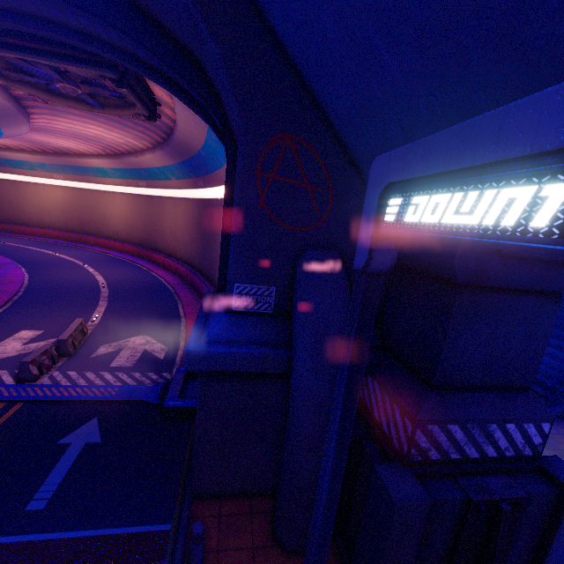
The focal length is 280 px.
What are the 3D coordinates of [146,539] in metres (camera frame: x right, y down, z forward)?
(-2.83, 5.39, 5.89)

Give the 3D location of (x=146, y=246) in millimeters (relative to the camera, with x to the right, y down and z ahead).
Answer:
(-16639, -4390, 34688)

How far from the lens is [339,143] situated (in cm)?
575

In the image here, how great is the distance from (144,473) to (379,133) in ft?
30.9

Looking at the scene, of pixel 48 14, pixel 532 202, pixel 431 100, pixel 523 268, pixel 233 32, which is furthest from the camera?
pixel 48 14

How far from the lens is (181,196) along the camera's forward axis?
94.9ft

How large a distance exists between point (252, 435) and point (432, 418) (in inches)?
152

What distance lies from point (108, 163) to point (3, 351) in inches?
1097

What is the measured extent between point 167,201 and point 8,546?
2937cm

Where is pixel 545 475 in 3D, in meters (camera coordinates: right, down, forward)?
(4.94, 3.62, 5.27)

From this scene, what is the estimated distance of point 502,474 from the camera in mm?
5168

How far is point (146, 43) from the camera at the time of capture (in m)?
6.92

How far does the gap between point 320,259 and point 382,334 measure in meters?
2.39

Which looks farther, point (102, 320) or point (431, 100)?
point (102, 320)

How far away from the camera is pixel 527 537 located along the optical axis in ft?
17.0

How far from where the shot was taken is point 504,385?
520cm

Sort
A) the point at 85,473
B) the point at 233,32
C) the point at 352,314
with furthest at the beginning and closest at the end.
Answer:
the point at 85,473
the point at 233,32
the point at 352,314

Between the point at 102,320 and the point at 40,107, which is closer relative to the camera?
the point at 102,320

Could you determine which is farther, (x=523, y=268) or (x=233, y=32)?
(x=233, y=32)

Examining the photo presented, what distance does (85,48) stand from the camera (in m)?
8.64

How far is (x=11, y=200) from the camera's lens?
41094 mm

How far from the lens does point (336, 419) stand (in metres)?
2.93

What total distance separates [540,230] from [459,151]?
0.64 m
